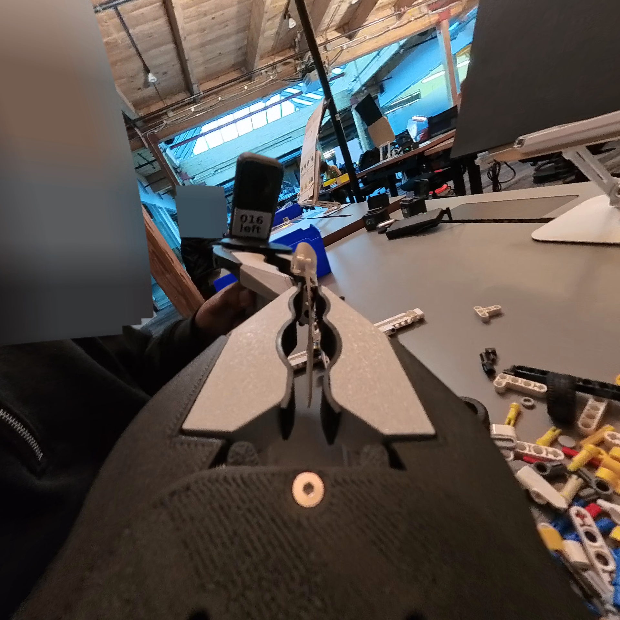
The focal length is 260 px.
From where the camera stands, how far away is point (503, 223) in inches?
19.24

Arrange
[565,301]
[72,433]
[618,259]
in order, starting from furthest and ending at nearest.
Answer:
1. [618,259]
2. [565,301]
3. [72,433]

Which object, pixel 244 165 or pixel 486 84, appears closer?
pixel 244 165

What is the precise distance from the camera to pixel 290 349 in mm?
106

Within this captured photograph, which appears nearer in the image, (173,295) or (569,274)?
(569,274)

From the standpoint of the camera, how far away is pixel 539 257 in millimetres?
350

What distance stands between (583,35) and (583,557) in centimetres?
46.6

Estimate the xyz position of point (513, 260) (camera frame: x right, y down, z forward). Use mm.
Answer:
(289, -70, 369)

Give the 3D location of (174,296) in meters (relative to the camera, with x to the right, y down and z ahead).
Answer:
(-0.996, -0.099, 1.918)

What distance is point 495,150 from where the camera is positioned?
14.93 inches

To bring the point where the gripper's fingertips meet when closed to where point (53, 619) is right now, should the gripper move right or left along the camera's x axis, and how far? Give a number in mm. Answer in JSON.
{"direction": "left", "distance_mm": 37}

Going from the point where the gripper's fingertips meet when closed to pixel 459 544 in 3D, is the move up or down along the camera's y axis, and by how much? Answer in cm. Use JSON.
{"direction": "down", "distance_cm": 5.3}

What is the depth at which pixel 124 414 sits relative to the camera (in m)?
0.280

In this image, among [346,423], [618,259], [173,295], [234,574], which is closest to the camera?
[234,574]

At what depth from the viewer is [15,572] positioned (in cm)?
15.7

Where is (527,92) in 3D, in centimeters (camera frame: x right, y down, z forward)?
(27.8, -27.8, 33.2)

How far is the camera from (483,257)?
410 millimetres

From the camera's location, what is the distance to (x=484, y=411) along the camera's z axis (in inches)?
7.57

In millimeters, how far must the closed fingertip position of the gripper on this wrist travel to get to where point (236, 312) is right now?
140

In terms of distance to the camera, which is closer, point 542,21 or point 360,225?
point 542,21

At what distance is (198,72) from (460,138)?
6.247m

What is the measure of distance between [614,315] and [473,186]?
2.580m

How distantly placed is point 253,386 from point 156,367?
0.335 metres

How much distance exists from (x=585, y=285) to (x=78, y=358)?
0.536m

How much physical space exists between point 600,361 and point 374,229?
69.4 cm

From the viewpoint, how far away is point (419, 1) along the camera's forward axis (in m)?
4.995

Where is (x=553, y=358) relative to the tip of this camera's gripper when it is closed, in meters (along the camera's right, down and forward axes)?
(0.206, 0.056, 0.067)
